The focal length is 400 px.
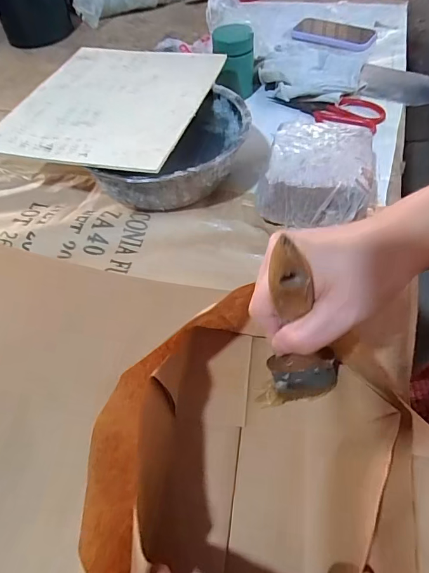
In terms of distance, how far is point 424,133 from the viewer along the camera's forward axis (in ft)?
5.53

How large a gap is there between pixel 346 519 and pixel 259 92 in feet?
2.06

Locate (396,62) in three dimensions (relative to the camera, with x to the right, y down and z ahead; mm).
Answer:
(313, -385, 682)

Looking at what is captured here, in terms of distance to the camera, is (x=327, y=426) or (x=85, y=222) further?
(x=85, y=222)

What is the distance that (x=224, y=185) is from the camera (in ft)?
1.66

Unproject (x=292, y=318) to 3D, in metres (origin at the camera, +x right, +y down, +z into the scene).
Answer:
(0.046, 0.019, 0.237)

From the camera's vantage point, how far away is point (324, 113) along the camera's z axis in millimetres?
598

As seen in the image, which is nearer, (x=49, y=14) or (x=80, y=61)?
(x=80, y=61)

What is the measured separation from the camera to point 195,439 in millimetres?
298

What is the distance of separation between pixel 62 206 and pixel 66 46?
550 millimetres

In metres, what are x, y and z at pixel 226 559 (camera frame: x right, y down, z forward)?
(0.007, 0.174, 0.253)

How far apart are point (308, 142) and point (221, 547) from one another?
16.28 inches

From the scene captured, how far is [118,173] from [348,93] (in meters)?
0.40

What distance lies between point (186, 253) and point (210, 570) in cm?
29.4

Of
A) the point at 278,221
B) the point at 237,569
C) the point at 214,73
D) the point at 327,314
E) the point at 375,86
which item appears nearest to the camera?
the point at 327,314

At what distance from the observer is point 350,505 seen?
25.3cm

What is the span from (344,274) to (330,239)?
0.03m

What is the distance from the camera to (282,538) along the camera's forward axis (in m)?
0.26

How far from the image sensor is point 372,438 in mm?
254

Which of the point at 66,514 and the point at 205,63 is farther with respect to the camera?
the point at 205,63

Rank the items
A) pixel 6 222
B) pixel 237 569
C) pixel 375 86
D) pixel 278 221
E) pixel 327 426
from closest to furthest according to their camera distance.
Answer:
pixel 237 569, pixel 327 426, pixel 278 221, pixel 6 222, pixel 375 86

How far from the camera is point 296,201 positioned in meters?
0.43

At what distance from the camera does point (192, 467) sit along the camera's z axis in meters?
0.29
